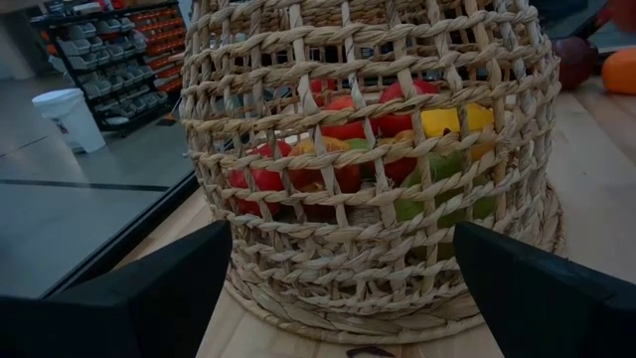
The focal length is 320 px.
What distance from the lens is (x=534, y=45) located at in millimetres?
196

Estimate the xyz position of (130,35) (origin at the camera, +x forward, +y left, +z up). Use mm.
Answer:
(4027, 2401, 1858)

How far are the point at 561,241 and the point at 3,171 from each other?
16.672ft

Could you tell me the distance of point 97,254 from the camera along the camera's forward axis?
0.35 meters

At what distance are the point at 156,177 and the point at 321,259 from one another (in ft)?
10.10

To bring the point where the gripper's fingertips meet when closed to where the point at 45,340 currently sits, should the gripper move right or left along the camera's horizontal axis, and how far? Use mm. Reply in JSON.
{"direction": "left", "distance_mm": 45}

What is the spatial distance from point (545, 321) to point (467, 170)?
12.3 cm

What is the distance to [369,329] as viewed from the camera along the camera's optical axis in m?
0.23

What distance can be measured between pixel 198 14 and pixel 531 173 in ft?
0.81

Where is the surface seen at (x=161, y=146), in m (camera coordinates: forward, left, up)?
(3.531, 1.753, 0.392)

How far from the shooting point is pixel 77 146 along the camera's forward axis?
11.876 feet

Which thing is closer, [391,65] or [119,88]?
[391,65]

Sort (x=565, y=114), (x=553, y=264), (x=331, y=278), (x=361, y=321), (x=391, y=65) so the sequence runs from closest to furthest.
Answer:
(x=553, y=264)
(x=391, y=65)
(x=331, y=278)
(x=361, y=321)
(x=565, y=114)

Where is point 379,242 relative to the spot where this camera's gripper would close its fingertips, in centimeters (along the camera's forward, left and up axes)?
(8.5, -2.5, -1.7)

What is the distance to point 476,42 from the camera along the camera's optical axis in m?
0.18

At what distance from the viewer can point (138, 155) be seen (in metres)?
3.43

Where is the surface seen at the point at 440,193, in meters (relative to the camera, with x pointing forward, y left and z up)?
(0.180, -0.067, -0.006)

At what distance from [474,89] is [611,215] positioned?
233 millimetres

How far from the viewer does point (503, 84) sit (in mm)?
177

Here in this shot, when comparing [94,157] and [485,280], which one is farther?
[94,157]

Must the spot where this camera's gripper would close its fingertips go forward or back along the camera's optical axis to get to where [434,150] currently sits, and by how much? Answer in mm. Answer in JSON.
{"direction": "forward", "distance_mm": 63}

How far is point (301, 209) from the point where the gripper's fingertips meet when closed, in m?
0.09

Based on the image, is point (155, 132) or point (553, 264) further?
point (155, 132)

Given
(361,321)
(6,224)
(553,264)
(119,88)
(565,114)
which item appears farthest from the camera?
(119,88)

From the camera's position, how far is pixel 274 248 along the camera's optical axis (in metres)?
0.22

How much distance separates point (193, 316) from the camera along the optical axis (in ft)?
0.26
